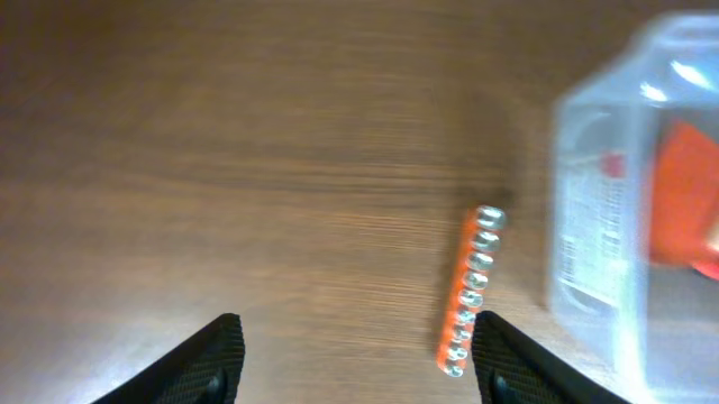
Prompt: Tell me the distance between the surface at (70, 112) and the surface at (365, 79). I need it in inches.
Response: 8.8 in.

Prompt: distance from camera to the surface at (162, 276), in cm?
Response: 27.0 cm.

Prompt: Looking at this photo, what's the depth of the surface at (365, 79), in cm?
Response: 26.8 cm.

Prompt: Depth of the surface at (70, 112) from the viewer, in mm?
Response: 271 mm.

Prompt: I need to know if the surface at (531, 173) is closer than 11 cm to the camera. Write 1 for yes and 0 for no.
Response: 0

